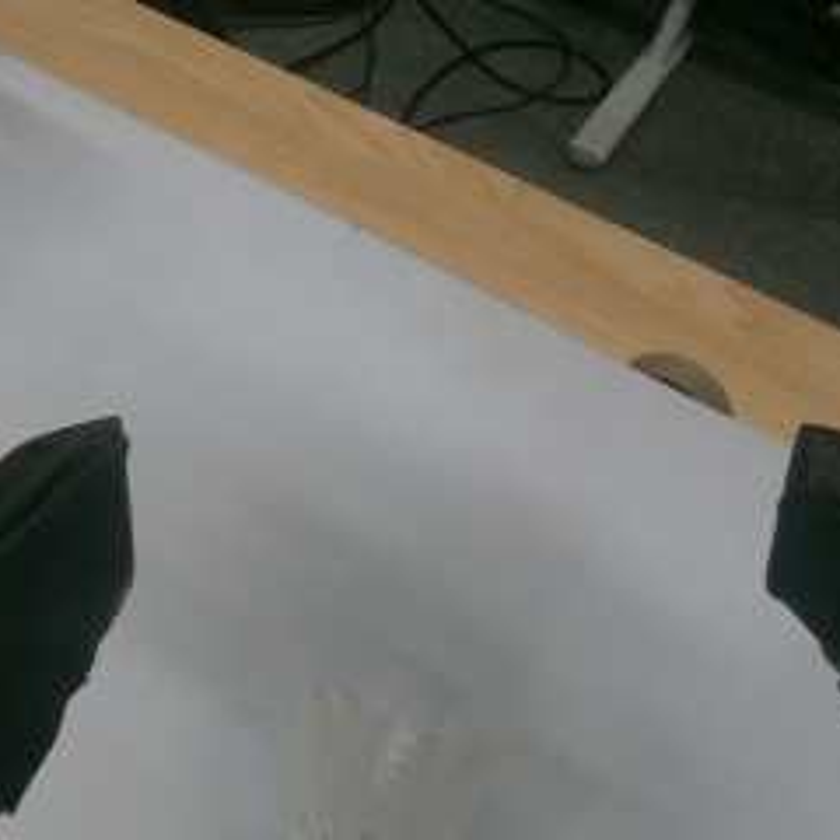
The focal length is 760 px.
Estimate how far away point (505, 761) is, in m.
0.22
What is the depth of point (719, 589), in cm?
26.2
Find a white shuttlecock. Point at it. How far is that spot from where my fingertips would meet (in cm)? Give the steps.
Where the fingertips would meet: pixel (433, 463), depth ≈ 11.2 cm
White shuttlecock: pixel (393, 778), depth ≈ 21.8 cm
Ahead = object depth − fingertip depth = 21.8 − 11.2 = 10.6 cm
Right of the fingertips ≈ -0.3 cm
Down from the fingertips ≈ 9.7 cm
Total distance = √(ahead² + right² + down²) = √(10.6² + (-0.3)² + 9.7²) = 14.4 cm
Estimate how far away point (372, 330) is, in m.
0.30
